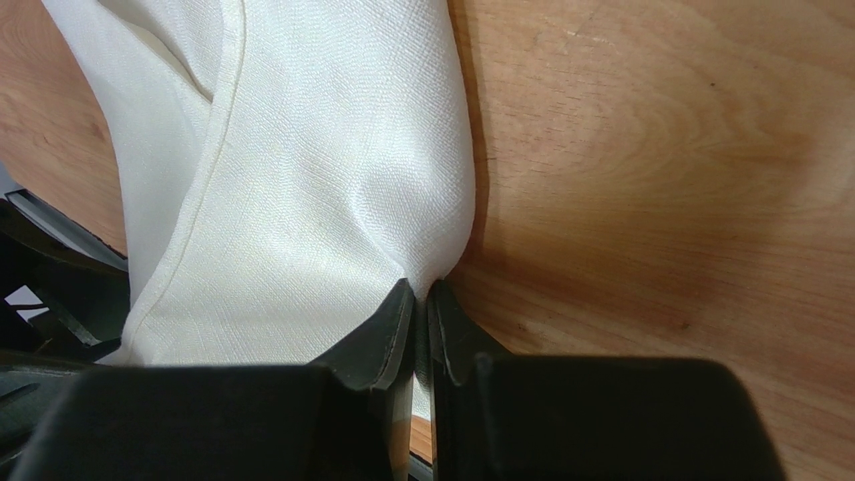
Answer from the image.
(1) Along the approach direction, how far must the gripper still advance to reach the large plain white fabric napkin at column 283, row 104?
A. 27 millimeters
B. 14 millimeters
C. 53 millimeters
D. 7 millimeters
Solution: C.
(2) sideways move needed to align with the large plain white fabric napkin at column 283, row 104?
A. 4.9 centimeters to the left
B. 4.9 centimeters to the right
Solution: A.
